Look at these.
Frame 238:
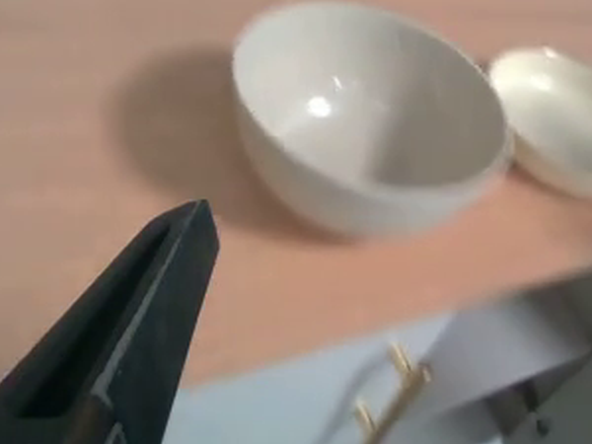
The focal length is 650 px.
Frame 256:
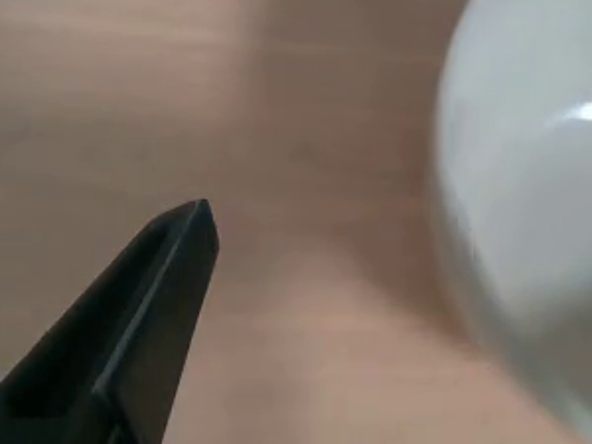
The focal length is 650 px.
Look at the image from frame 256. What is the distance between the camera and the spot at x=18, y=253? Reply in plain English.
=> 159 millimetres from the camera.
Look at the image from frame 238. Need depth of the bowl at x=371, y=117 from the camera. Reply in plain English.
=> It's about 358 millimetres away.
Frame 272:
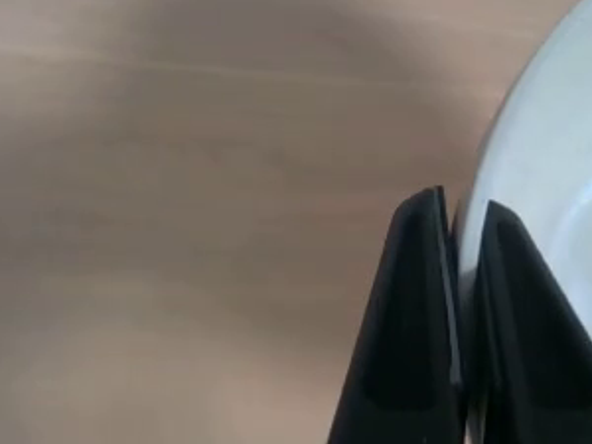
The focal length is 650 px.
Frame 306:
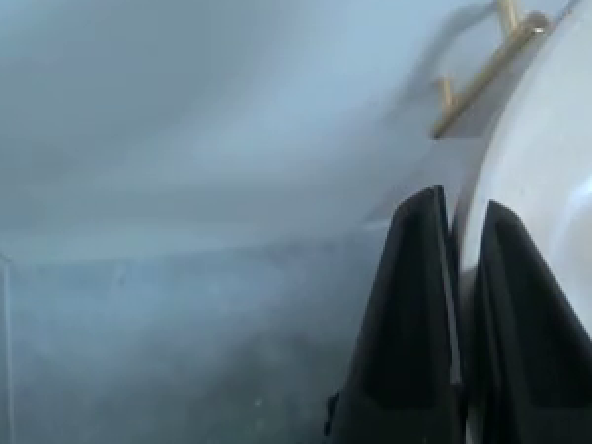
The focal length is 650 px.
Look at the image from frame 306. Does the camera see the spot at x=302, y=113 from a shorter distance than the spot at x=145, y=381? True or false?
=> True
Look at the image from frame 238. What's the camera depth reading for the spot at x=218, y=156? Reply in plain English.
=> I'd estimate 325 millimetres.
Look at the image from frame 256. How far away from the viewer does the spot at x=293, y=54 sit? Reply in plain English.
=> I'd estimate 183 millimetres.
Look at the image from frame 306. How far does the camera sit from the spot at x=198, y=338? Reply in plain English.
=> The depth is 900 millimetres.
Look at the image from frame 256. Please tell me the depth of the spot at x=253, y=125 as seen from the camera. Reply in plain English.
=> It's 174 millimetres away.
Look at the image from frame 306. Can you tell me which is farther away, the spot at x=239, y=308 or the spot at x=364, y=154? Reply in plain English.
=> The spot at x=239, y=308, by depth.
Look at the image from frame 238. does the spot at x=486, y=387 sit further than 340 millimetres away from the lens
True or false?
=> True
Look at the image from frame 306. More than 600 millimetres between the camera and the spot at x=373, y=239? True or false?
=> True
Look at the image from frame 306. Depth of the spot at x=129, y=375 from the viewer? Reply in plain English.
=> 882 millimetres from the camera.
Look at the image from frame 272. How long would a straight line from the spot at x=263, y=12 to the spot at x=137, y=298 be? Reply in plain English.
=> Close to 113 millimetres.
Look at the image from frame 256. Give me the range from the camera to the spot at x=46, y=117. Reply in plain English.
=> Somewhere near 168 millimetres.
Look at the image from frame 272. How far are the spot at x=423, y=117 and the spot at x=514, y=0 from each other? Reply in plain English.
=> The distance is about 82 millimetres.
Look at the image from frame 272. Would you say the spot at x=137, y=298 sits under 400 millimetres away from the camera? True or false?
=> True
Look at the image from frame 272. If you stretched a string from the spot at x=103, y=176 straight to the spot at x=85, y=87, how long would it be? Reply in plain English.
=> Around 31 millimetres, point to point.
